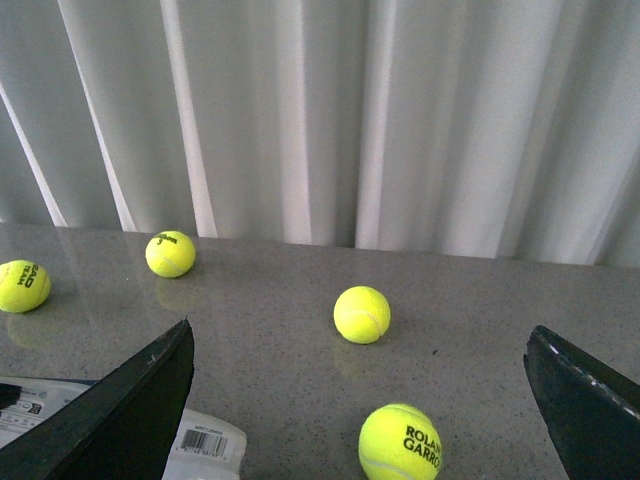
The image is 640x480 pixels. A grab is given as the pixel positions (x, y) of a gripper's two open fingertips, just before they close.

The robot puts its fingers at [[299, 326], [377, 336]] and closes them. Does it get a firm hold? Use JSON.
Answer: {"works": false, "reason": "slips"}

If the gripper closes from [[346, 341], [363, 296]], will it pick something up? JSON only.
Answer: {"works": true}

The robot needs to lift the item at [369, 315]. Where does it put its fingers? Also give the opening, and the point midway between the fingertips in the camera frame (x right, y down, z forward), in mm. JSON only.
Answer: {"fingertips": [[327, 322], [396, 313]], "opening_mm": 85, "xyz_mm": [50, 86, 472]}

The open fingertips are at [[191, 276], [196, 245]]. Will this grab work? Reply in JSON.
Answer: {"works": false, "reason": "slips"}

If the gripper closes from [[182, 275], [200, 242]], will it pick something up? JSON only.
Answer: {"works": false, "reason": "slips"}

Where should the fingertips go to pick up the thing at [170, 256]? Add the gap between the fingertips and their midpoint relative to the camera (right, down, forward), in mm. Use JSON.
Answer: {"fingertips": [[146, 265], [198, 247]], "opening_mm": 78, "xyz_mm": [-216, 17, 583]}

